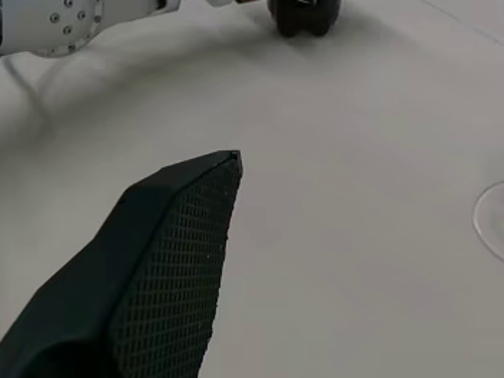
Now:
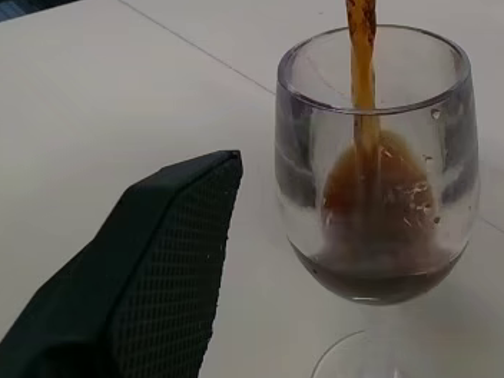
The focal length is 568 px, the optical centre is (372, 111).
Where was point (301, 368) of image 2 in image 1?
[466, 195]
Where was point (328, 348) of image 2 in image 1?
[489, 185]
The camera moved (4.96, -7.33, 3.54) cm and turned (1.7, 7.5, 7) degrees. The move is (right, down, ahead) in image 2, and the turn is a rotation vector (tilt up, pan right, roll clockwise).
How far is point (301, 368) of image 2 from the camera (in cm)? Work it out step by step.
In image 1: (466, 195)
Lens distortion: small
With the camera's turn undone = (466, 195) rotated by (-1.7, -7.5, -7) degrees = (402, 203)
Shift in y = 203 - 368 = -165 px
Pixels from centre = 203 - 111 = 92 px
Depth = (focal length * move down - pixels from centre * move ahead) / shift = (568 * (-7.33) - 92 * 3.54) / (-165) = (-4163.44 - 325.68) / (-165) = -4489.12 / (-165) = 27.2 cm
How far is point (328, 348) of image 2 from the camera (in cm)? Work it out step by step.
In image 1: (489, 185)
Lens distortion: small
With the camera's turn undone = (489, 185) rotated by (-1.7, -7.5, -7) degrees = (423, 190)
Shift in y = 190 - 348 = -158 px
Pixels from centre = 190 - 111 = 79 px
Depth = (focal length * move down - pixels from centre * move ahead) / shift = (568 * (-7.33) - 79 * 3.54) / (-158) = (-4163.44 - 279.66) / (-158) = -4443.1 / (-158) = 28.1 cm
